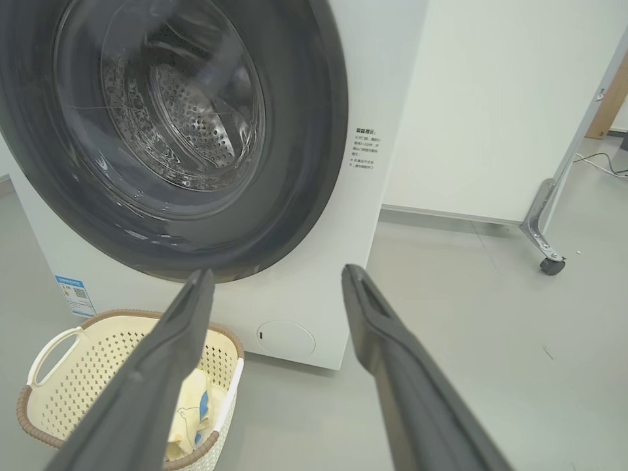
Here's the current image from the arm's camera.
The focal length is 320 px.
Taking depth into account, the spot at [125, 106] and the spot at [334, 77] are 0.30 metres apart.
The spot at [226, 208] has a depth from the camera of 0.43 metres.
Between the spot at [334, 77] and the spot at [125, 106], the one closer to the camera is the spot at [334, 77].
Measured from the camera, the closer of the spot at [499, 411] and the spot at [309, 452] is the spot at [309, 452].
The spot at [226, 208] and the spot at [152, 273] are 0.17 metres apart.
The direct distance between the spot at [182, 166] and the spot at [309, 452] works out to 0.47 metres.
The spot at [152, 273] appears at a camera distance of 0.48 metres.
